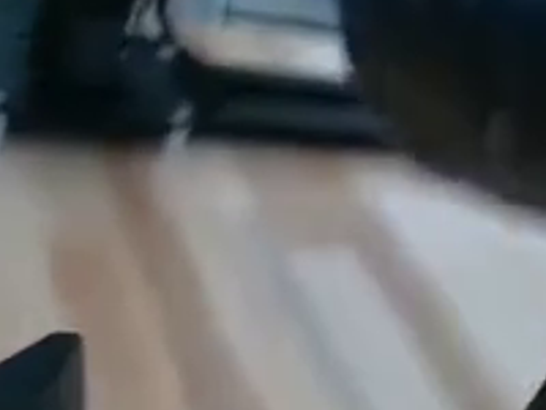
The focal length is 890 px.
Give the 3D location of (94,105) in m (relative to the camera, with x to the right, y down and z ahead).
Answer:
(-0.101, -0.056, 0.501)

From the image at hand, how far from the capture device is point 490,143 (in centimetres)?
14.2

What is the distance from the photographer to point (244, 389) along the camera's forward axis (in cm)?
38.1

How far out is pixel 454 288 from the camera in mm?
497

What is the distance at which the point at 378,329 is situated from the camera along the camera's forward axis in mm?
444

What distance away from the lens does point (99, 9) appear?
0.486 meters

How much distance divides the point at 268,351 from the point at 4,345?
11.9 centimetres

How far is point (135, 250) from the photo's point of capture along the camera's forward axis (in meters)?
0.437

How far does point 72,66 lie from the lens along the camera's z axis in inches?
19.68

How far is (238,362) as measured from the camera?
15.51 inches

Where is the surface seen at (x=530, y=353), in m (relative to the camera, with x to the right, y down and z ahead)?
(0.134, 0.078, 0.469)

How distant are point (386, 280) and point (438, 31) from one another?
0.355 metres

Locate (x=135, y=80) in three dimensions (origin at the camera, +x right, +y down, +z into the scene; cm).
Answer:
(-8.2, -7.3, 52.5)

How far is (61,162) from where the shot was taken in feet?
1.580

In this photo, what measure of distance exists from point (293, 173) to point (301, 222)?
54 mm
